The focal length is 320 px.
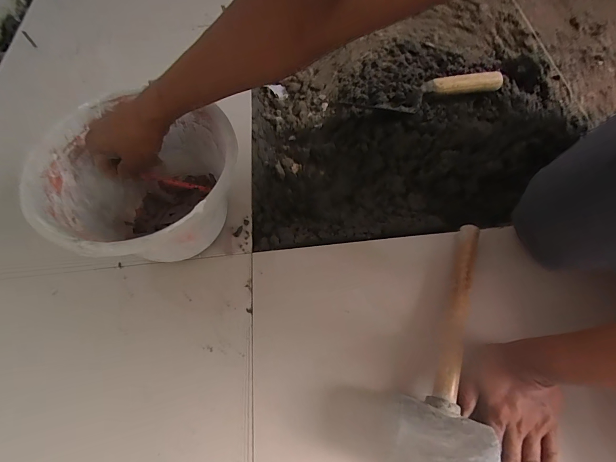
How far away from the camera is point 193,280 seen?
0.489m

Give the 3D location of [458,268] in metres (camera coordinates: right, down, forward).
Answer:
(0.204, 0.050, 0.439)

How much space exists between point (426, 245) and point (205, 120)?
365mm

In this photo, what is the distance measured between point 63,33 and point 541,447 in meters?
1.629

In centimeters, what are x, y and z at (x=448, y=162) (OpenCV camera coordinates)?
(22.7, -11.1, 52.4)

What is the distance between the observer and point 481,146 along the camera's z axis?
20.24 inches

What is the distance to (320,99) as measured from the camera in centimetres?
69.3

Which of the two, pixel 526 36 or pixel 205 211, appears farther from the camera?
pixel 526 36

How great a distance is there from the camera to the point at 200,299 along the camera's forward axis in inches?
18.72

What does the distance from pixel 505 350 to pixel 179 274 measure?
449mm

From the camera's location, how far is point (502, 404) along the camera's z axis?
1.198ft

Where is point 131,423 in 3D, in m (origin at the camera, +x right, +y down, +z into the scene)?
(-0.225, 0.245, 0.412)

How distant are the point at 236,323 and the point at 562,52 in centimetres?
86.4

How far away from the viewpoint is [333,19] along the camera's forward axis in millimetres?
294

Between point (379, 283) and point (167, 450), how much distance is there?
344mm

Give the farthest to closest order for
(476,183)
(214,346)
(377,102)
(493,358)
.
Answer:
(377,102) → (476,183) → (214,346) → (493,358)

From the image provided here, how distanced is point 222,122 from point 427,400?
41.3cm

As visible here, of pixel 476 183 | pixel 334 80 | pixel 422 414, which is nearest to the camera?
pixel 422 414

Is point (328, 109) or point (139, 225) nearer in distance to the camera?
point (139, 225)

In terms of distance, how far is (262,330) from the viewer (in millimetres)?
450

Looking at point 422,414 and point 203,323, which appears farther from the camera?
point 203,323

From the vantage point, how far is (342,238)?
19.76 inches

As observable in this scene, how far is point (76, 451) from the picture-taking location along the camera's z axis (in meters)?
0.403
